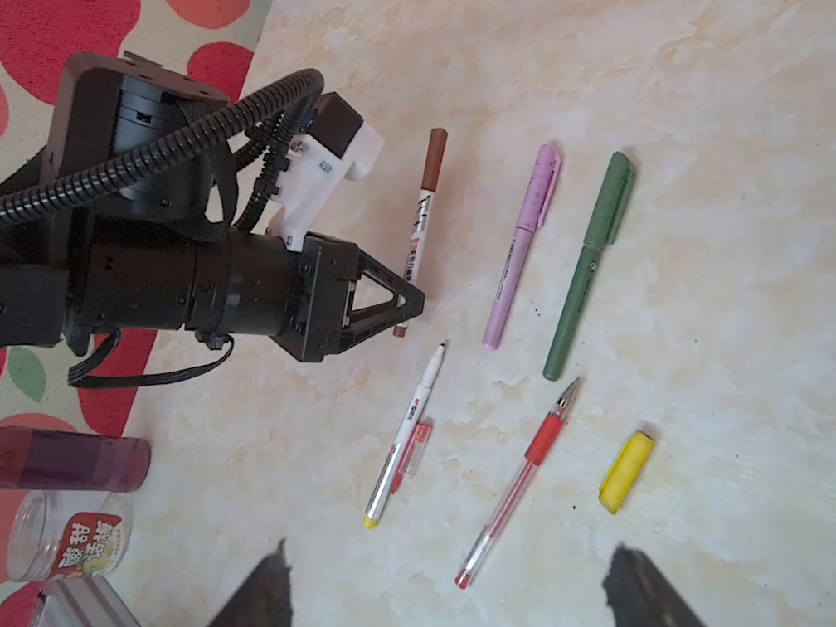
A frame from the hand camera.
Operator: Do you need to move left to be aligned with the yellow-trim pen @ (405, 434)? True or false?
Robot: true
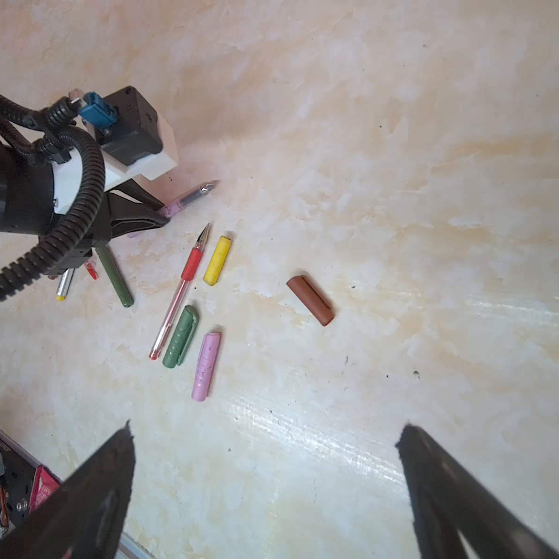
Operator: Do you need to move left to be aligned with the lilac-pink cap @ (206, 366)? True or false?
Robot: true
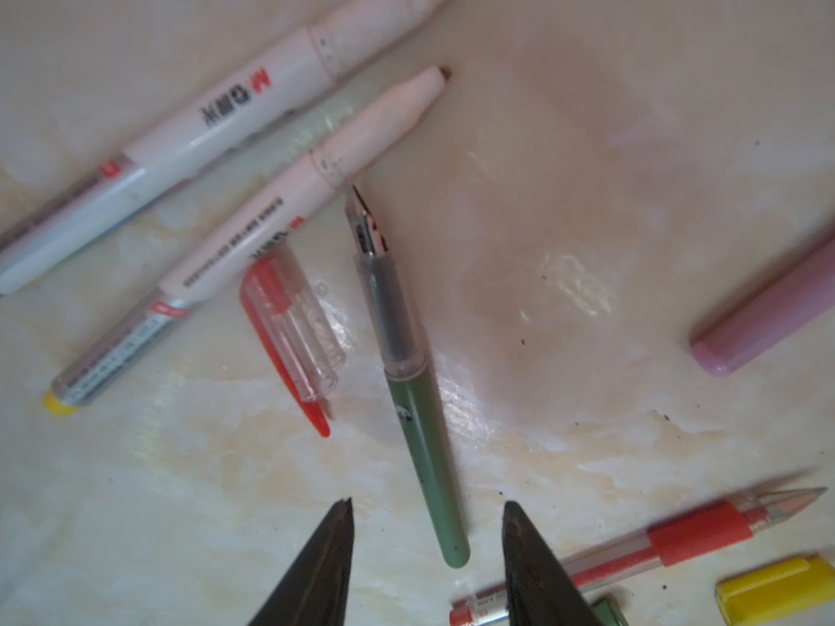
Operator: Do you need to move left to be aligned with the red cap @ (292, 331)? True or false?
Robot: true
